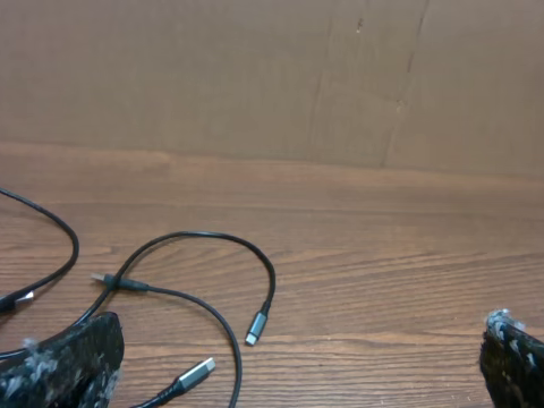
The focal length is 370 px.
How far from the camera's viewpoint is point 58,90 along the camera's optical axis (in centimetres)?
54.6

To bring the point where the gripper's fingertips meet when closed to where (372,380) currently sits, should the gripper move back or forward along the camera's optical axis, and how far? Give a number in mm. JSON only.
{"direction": "forward", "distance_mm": 184}

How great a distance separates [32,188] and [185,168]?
187mm

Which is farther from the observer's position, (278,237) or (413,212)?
(413,212)

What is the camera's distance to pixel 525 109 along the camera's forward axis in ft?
2.074

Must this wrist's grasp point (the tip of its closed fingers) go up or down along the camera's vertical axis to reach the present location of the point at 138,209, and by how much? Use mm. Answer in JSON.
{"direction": "up", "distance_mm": 28}

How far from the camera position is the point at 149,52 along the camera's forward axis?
533 mm

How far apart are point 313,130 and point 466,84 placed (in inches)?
10.86

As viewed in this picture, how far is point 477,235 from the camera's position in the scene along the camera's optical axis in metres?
0.485

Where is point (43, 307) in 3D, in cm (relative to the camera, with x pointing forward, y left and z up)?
(31.3, 18.3, -8.4)

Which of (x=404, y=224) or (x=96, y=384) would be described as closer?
(x=96, y=384)

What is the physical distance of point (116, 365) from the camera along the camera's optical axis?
0.316 feet

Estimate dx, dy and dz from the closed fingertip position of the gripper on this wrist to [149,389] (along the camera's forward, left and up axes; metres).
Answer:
(0.165, 0.092, -0.093)

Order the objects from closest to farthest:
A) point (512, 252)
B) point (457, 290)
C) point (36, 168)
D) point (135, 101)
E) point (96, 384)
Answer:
point (96, 384)
point (457, 290)
point (512, 252)
point (36, 168)
point (135, 101)

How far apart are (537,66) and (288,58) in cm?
43.9

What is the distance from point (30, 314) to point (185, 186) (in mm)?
247

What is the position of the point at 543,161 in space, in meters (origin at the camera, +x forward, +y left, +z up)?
(0.690, -0.548, 0.086)

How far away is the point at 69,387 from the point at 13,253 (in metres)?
0.348

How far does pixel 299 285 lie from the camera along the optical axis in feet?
1.200

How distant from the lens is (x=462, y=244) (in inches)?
18.23

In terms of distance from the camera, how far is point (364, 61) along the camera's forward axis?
1.859 ft

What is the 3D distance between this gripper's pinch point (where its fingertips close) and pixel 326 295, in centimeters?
27.1

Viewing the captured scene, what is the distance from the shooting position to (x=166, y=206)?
463 mm

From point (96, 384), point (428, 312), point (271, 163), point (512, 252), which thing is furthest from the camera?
point (271, 163)

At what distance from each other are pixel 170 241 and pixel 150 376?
160mm

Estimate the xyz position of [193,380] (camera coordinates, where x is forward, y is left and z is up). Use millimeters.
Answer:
(260, 54, -122)

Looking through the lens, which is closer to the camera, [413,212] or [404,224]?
[404,224]
